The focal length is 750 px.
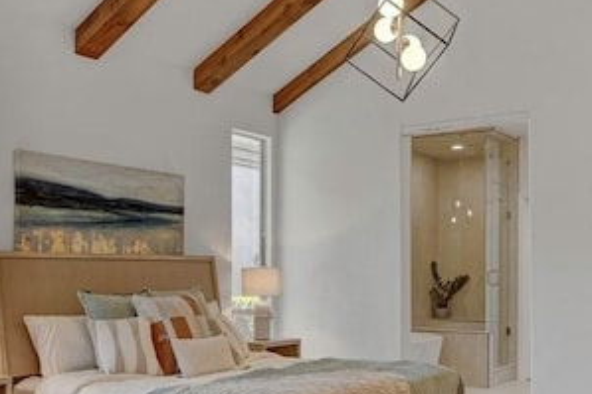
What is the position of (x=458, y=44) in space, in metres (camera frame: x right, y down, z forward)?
(1.21, -1.13, 5.86)

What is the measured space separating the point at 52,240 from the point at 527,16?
3.66 metres

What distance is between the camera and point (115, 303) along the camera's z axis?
4428mm

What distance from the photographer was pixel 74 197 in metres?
4.81

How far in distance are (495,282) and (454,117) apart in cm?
272

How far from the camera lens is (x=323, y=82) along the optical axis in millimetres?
6575

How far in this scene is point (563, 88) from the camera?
17.8ft

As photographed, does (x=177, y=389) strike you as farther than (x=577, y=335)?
No

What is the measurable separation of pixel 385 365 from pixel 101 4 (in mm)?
2837

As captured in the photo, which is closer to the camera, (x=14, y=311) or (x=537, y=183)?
(x=14, y=311)

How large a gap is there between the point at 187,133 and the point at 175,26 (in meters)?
0.83

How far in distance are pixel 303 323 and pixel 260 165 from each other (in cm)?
146

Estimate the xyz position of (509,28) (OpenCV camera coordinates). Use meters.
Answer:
(1.53, -1.20, 5.66)

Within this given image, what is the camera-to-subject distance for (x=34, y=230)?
178 inches

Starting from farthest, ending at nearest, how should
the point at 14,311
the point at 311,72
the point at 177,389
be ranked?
the point at 311,72 → the point at 14,311 → the point at 177,389

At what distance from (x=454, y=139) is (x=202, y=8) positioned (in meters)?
3.25

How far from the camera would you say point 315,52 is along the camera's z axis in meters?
6.32

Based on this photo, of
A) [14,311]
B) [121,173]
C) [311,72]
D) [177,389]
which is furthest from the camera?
[311,72]

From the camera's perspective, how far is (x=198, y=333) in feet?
14.3

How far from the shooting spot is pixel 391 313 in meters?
6.16

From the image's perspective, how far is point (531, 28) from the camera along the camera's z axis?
558 centimetres

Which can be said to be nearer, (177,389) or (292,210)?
(177,389)

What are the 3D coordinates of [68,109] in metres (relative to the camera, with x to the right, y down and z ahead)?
(-1.48, -0.56, 4.85)
